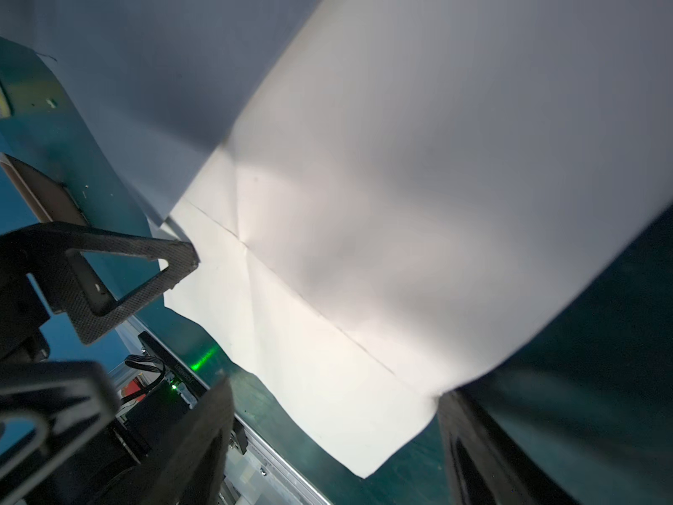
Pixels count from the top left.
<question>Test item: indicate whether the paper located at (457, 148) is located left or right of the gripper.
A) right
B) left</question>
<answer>A</answer>
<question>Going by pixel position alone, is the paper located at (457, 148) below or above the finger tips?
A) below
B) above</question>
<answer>B</answer>
